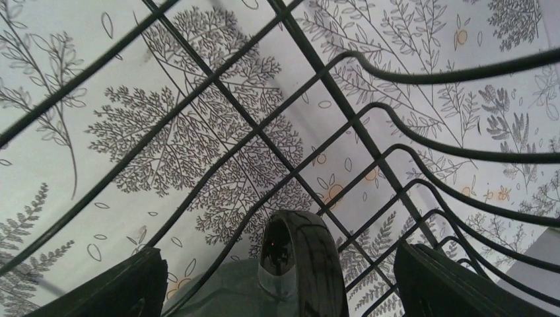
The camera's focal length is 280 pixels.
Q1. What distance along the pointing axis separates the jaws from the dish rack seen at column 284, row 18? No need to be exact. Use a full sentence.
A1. The forward distance from the fingertips along the tool axis to the dish rack seen at column 284, row 18 is 7 centimeters.

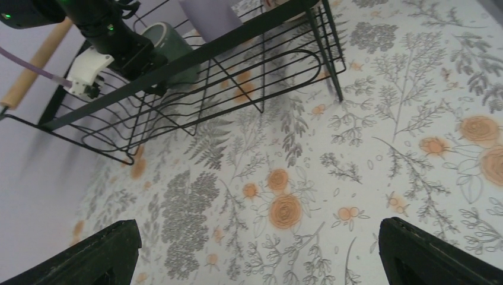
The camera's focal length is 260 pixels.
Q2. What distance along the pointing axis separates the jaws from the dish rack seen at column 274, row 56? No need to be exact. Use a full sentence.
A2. The forward distance from the fingertips along the tool axis to the dish rack seen at column 274, row 56 is 38 centimeters.

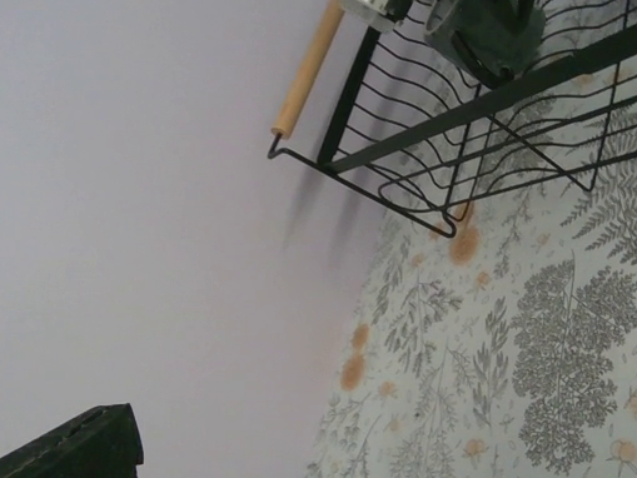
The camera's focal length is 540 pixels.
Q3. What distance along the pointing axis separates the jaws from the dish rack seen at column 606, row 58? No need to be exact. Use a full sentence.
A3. The forward distance from the fingertips along the tool axis to the dish rack seen at column 606, row 58 is 20 centimeters.

